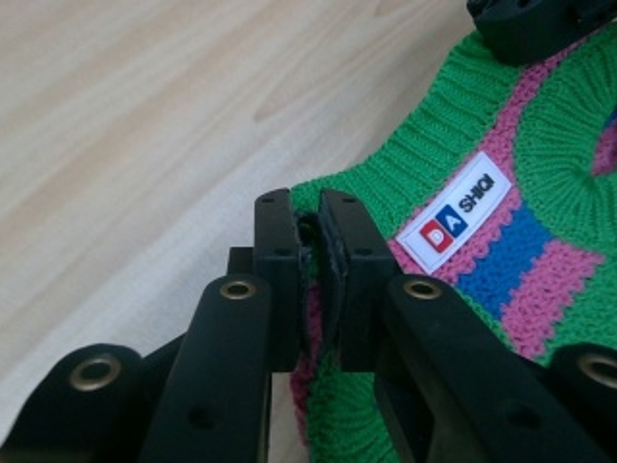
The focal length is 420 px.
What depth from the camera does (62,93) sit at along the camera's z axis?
0.163 meters

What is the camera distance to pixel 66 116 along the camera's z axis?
158 mm

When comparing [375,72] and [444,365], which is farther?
[375,72]

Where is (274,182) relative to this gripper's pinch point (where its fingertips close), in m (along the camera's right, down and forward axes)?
(-0.013, -0.020, 0.037)

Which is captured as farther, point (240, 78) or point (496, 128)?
point (240, 78)

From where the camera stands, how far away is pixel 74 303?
0.419ft

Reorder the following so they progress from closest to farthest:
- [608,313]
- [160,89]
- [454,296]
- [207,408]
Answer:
[207,408] → [454,296] → [608,313] → [160,89]

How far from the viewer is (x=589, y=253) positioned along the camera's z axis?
11.8 centimetres

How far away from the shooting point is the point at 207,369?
0.057 m

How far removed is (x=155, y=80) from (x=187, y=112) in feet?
0.076

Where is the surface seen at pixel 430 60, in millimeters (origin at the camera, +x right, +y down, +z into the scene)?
(50, -70, 176)

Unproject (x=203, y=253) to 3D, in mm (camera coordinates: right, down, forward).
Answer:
(-35, 7, 137)

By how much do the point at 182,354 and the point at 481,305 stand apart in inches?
3.10

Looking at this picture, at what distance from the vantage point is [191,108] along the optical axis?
0.531 feet

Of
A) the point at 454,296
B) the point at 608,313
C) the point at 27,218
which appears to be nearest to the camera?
the point at 454,296

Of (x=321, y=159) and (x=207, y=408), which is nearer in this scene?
(x=207, y=408)

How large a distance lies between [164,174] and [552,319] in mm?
127

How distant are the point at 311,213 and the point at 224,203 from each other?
0.043m

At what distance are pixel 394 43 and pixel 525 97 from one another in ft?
0.220

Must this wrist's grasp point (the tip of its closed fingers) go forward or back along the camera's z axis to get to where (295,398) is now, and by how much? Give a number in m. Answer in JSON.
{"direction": "back", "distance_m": 0.017}

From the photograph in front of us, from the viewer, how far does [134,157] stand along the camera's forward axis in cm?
15.1

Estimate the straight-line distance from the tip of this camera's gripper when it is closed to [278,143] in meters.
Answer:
0.057

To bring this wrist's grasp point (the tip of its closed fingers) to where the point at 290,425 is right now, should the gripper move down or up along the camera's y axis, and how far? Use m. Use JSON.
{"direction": "down", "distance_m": 0.050}

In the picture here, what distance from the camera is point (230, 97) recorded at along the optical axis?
0.540 feet

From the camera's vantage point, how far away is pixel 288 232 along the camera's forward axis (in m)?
0.092

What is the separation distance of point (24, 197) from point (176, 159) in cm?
5.7

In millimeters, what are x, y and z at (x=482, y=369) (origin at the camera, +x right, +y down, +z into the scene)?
(23, 18, 57)
